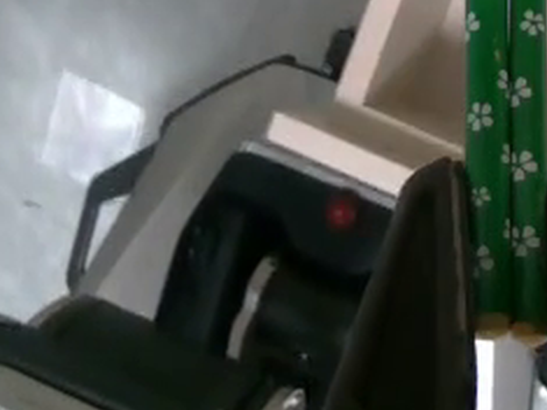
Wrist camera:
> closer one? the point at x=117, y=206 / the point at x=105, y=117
the point at x=117, y=206
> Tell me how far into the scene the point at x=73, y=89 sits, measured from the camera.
1.203m
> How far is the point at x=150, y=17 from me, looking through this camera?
1.123m
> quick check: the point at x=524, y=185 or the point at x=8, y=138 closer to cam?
the point at x=524, y=185
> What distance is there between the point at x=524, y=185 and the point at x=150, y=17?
1.051m
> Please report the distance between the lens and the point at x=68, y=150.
1.232m
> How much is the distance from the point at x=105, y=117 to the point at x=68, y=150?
0.087m
